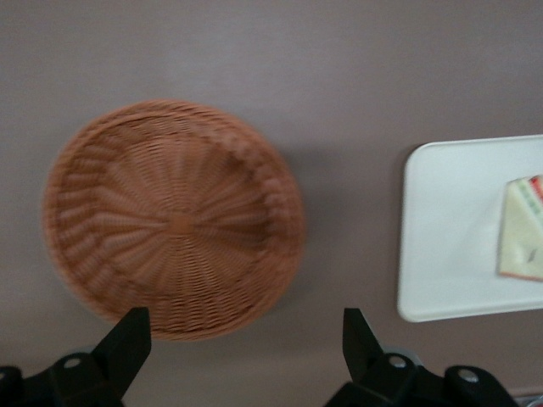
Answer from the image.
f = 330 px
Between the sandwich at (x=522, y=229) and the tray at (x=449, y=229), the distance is 10.9 centimeters.
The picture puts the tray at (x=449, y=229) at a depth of 46.1 centimeters.
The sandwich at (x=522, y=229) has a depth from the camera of 46.7 centimeters.
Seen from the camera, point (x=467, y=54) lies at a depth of 40.0 centimeters.
